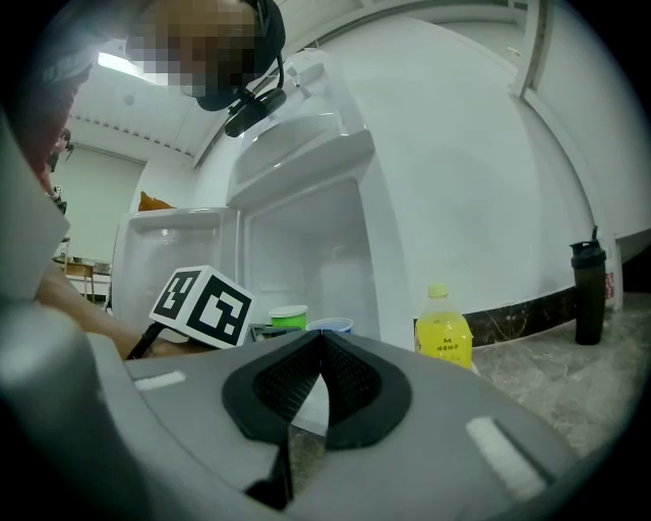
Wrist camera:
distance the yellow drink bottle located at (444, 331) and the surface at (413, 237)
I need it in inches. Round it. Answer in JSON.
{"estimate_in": 10}
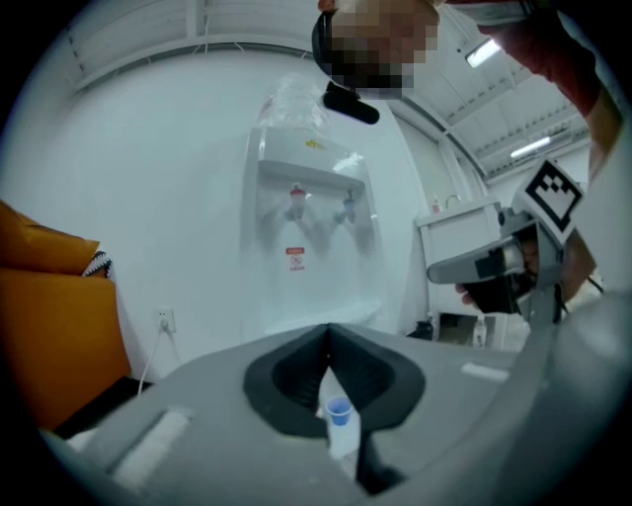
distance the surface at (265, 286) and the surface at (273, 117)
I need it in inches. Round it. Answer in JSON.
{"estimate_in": 18}
